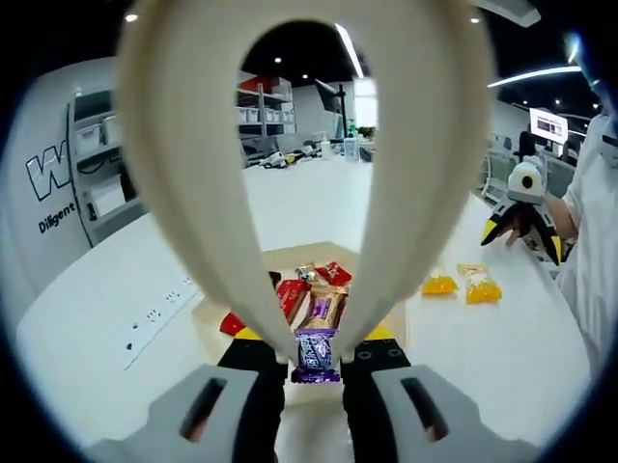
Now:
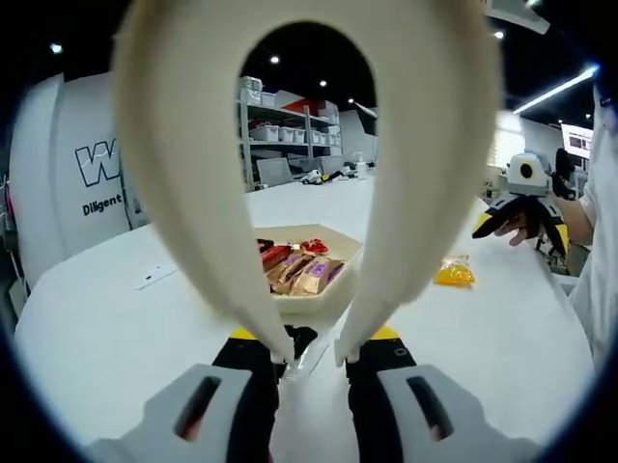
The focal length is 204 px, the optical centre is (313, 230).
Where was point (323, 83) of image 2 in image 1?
[277, 60]
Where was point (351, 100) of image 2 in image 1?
[305, 76]
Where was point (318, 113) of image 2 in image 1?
[271, 90]
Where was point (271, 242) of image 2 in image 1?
[277, 274]
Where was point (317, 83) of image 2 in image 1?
[272, 60]
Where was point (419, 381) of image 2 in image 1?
on the gripper
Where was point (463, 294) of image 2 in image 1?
[492, 310]
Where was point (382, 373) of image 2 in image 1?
on the gripper
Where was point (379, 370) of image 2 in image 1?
on the gripper
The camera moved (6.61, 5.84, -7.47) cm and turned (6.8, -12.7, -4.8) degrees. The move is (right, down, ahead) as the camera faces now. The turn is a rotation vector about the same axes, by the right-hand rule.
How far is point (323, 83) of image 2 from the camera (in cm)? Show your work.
Same point in image 1: (277, 60)
Lens distortion: too large to triangulate
Estimated depth ≈ 368.9 cm
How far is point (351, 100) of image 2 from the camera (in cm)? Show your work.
Same point in image 1: (305, 76)
Lens distortion: too large to triangulate
Estimated depth ≈ 420.1 cm
